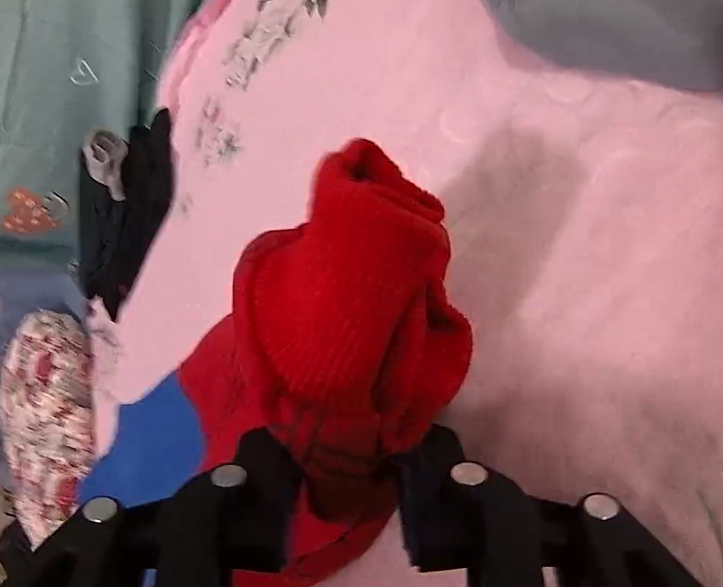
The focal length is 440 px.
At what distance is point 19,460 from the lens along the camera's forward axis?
77.8cm

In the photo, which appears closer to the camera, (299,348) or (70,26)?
(299,348)

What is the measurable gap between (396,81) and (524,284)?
133mm

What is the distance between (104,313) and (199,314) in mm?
546

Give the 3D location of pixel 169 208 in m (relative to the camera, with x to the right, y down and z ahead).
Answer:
(-0.231, -0.101, 0.483)

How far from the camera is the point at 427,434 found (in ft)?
0.314

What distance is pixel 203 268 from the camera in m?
0.352

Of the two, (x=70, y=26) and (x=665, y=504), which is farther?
(x=70, y=26)

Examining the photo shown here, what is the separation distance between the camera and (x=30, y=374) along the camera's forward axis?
28.44 inches

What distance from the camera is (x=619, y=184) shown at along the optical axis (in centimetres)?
9.7

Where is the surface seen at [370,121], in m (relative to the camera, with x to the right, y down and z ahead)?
(0.005, -0.085, 0.204)

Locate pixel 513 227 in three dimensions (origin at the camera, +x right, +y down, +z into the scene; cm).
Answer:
(4.4, -1.9, 12.2)

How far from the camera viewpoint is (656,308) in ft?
0.263

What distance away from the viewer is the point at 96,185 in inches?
19.35

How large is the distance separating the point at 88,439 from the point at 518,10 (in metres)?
0.902

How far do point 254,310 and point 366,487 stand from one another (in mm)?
48

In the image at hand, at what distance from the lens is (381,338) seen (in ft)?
0.261

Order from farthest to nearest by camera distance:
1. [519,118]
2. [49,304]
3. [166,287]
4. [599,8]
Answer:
[49,304] → [166,287] → [519,118] → [599,8]

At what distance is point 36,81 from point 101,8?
17.0 centimetres

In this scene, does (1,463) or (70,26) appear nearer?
(70,26)

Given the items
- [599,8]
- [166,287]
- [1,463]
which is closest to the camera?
[599,8]

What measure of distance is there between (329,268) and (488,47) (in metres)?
0.131

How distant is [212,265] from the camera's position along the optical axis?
1.090 ft
